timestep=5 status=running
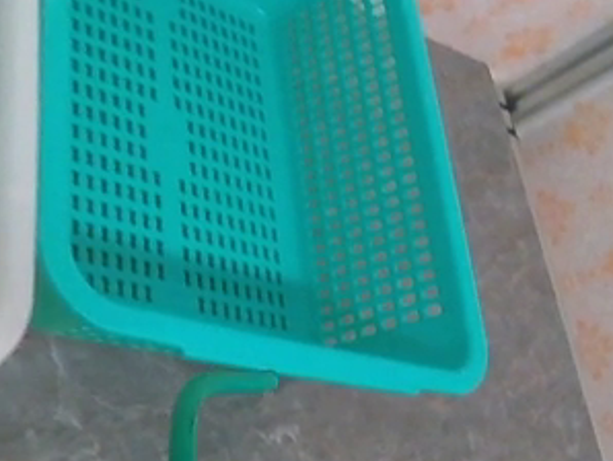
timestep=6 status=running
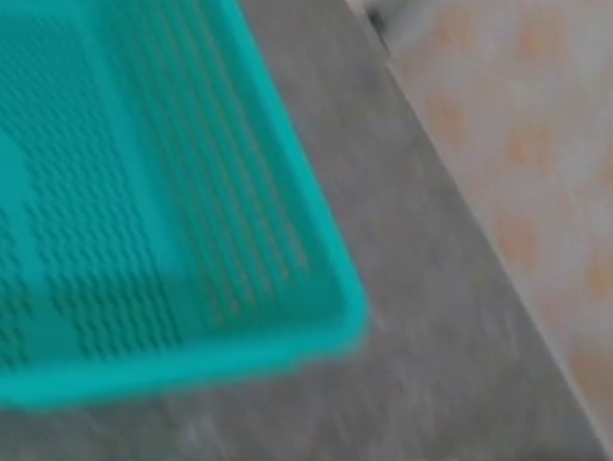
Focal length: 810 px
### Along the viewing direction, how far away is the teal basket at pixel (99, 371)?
12.3 inches

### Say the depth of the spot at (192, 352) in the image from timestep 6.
13.6 inches

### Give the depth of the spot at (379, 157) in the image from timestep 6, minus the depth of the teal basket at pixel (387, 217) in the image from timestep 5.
8.0 inches

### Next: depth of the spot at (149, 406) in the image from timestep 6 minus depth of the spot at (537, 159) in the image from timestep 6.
-13.7 inches

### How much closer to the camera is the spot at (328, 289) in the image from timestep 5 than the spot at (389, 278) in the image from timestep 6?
4.5 inches

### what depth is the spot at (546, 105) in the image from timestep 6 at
30.8 inches

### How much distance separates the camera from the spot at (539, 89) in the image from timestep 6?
30.8 inches

